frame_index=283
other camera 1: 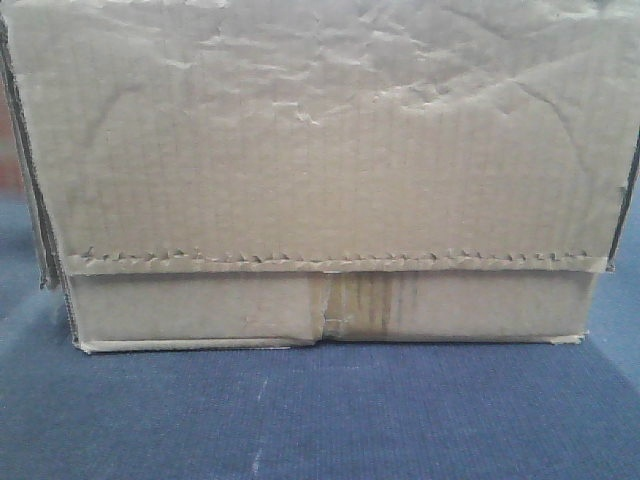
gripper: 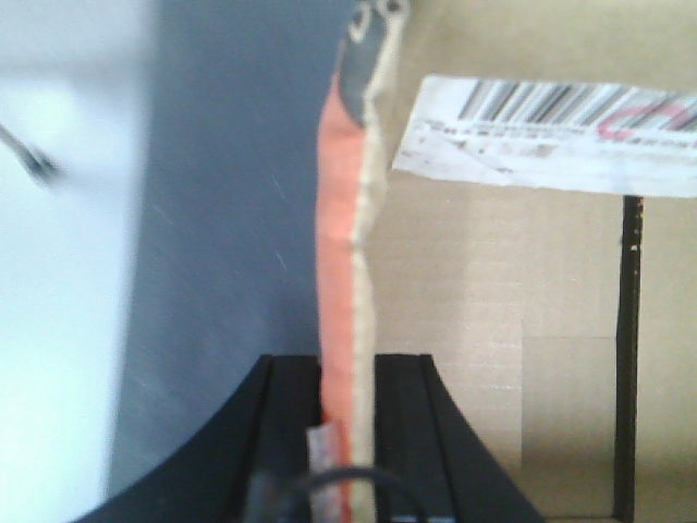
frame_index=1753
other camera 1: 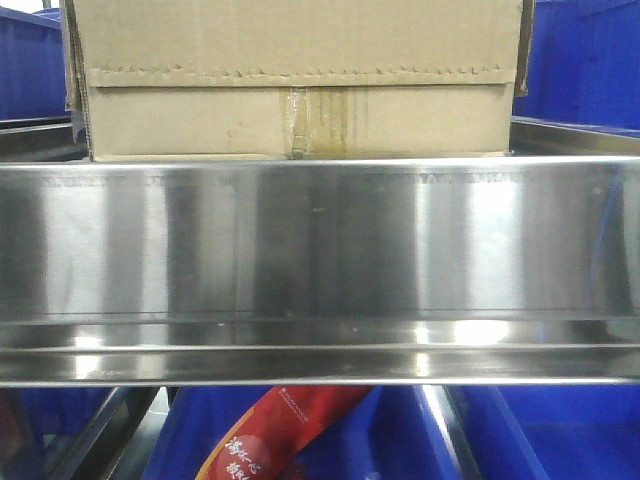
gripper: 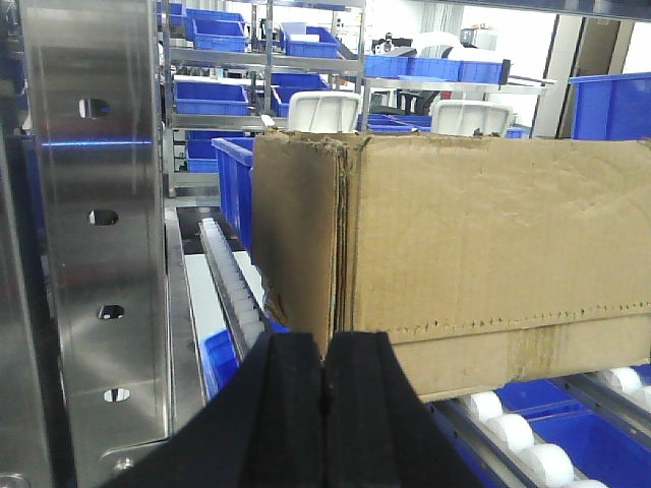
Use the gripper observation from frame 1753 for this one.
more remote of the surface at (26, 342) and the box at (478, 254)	The box at (478, 254)
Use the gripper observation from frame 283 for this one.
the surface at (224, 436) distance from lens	8.0 centimeters
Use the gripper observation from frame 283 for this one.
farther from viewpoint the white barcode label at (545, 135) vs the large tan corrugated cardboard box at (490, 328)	The large tan corrugated cardboard box
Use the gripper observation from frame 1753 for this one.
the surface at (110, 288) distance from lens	24.6 centimeters
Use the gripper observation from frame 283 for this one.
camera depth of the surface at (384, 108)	8.2 centimeters
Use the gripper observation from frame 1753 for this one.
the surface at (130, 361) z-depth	26.3 centimeters
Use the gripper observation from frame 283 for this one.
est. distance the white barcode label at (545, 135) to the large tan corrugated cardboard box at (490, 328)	11.7 centimeters
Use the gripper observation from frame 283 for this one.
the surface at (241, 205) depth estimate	31.2 centimeters
